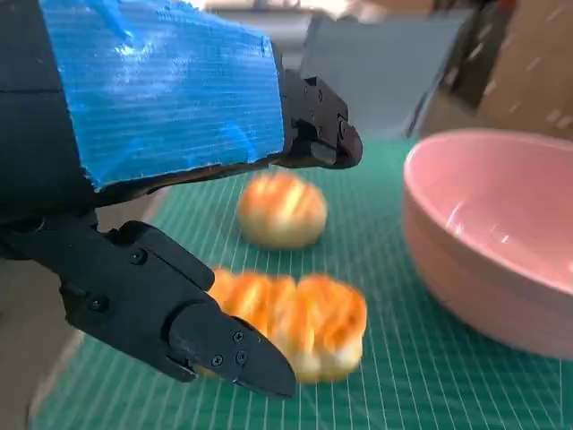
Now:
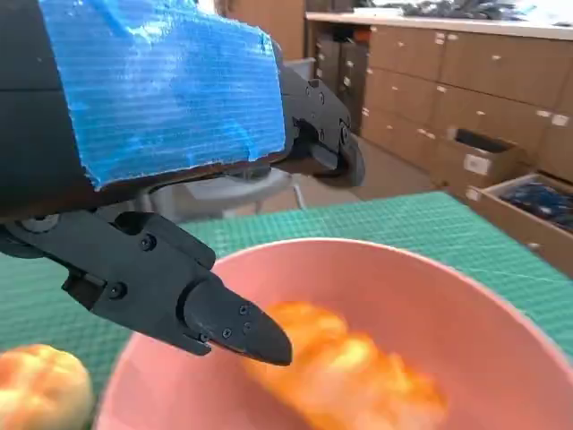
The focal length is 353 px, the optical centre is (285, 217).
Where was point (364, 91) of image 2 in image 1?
[495, 62]
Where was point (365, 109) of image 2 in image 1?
[491, 82]
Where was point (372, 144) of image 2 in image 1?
[488, 121]
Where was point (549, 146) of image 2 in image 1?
out of view
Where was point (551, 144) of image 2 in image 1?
out of view
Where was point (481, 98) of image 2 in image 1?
out of view
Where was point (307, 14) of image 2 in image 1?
out of view
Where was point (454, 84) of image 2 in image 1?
out of view
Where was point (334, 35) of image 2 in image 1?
out of view
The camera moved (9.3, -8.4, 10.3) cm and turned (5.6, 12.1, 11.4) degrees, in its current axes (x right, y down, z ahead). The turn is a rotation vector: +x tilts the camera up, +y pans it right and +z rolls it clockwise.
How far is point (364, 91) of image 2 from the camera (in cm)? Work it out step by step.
Same point in image 1: (495, 62)
Lens distortion: small
Corrected for the turn = (495, 62) rotated by (-5.6, -12.1, -11.4) degrees = (372, 86)
Shift in x = 372 - 364 = 8 px, too small to triangulate
Estimated depth ≈ 255.6 cm
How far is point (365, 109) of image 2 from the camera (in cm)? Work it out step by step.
Same point in image 1: (491, 82)
Lens distortion: small
Corrected for the turn = (491, 82) rotated by (-5.6, -12.1, -11.4) degrees = (373, 103)
Shift in x = 373 - 365 = 8 px, too small to triangulate
Estimated depth ≈ 257.6 cm
